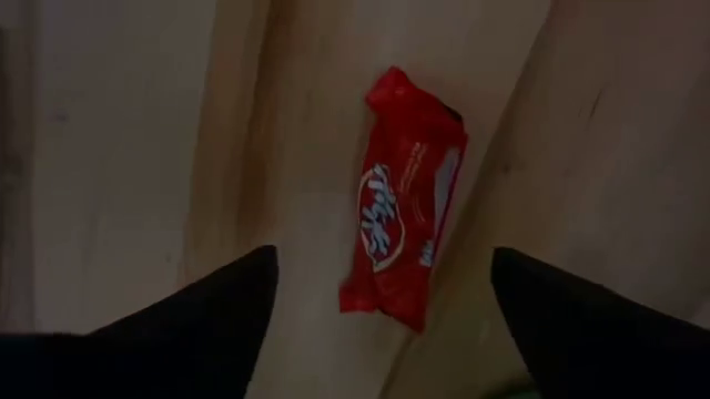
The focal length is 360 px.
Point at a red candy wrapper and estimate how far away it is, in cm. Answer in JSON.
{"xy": [417, 134], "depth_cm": 10.5}
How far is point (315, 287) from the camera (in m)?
0.14
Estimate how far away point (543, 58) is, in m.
0.12
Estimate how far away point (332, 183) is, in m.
0.12
